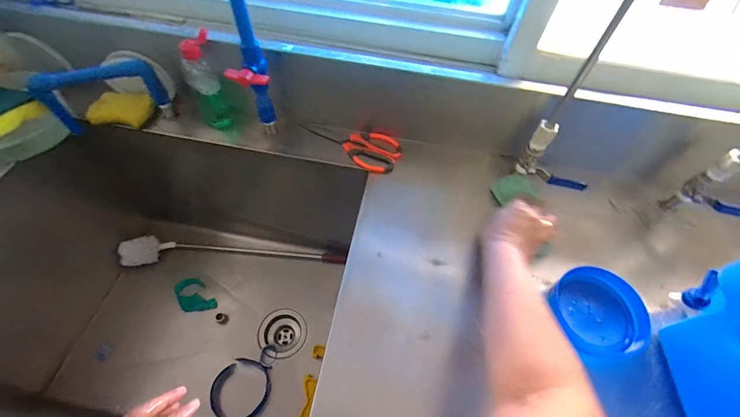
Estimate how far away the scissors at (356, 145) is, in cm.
63.5
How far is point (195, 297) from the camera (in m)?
0.830
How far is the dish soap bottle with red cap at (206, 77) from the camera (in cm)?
59.4
